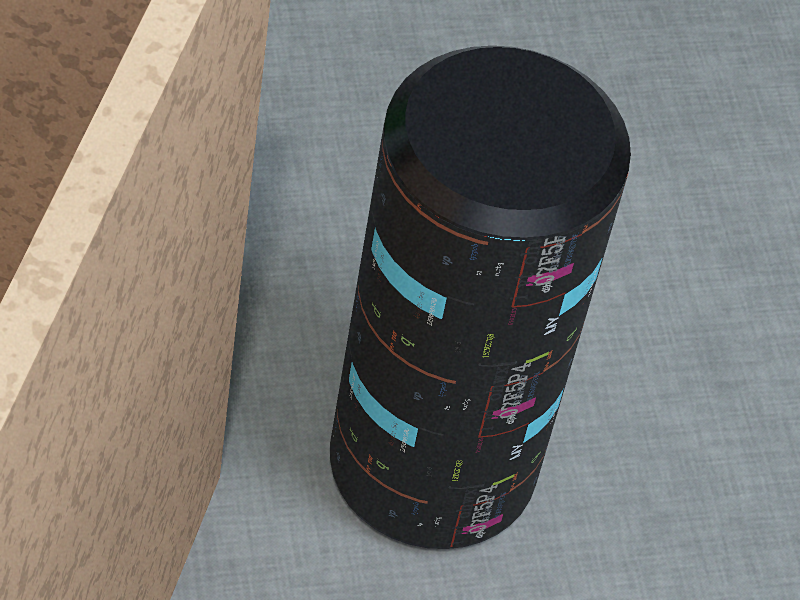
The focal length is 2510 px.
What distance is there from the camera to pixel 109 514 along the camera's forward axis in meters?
0.486

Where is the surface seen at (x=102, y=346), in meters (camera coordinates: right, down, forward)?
(-0.051, 0.008, 0.428)

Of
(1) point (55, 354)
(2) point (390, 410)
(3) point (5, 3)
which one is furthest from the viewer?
(2) point (390, 410)

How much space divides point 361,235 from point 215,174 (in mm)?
194

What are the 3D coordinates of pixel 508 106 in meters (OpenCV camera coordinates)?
(0.023, -0.041, 0.535)

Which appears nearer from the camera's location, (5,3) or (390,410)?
(5,3)

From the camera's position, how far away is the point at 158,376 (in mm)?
493

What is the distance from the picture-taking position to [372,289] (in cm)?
56.0

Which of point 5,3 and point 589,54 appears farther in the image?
point 589,54

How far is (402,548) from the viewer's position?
62.3 cm

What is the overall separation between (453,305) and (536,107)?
4.6cm

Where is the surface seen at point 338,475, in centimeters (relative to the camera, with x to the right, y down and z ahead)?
(-1.5, 4.4, 62.3)

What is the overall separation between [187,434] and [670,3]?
258mm

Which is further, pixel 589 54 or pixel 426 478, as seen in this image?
pixel 589 54

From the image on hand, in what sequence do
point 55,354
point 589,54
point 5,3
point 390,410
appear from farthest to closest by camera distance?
1. point 589,54
2. point 390,410
3. point 5,3
4. point 55,354

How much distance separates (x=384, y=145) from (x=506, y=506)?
12.1 centimetres

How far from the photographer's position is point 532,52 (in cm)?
54.5

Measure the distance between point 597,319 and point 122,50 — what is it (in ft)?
0.690

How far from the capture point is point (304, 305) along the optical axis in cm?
66.4

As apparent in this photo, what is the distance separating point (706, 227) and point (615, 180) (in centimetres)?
17.1

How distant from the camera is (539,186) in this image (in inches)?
20.57

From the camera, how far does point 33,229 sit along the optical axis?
556 mm

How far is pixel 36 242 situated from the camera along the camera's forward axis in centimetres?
39.2
